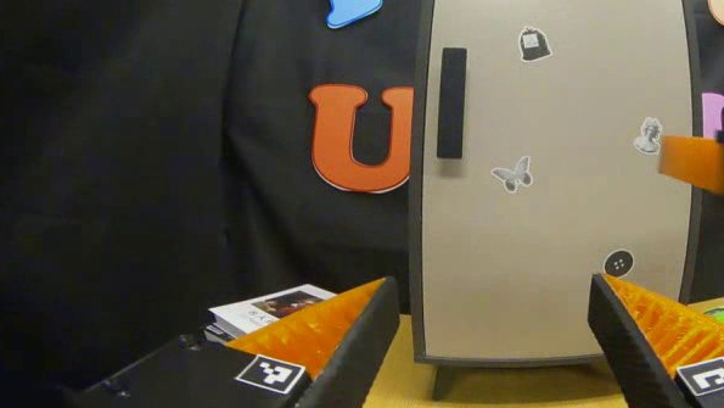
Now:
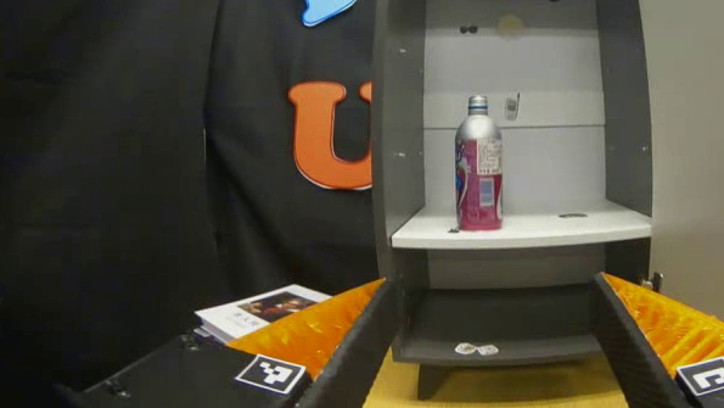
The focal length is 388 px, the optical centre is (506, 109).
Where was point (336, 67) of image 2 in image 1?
[358, 71]
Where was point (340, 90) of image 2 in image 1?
[361, 94]
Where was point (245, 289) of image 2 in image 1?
[253, 287]
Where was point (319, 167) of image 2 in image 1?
[337, 169]
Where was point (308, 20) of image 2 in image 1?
[332, 22]
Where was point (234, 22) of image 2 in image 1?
[257, 20]
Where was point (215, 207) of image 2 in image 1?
[228, 203]
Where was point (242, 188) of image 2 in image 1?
[257, 185]
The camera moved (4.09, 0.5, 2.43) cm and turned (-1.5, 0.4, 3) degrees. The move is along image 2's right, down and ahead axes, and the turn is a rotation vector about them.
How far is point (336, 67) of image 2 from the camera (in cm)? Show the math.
Same point in image 1: (358, 71)
Lens distortion: too large to triangulate
Depth ~ 91.1 cm
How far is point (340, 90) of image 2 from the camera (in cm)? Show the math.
Same point in image 1: (361, 94)
Lens distortion: too large to triangulate
Depth ~ 89.4 cm
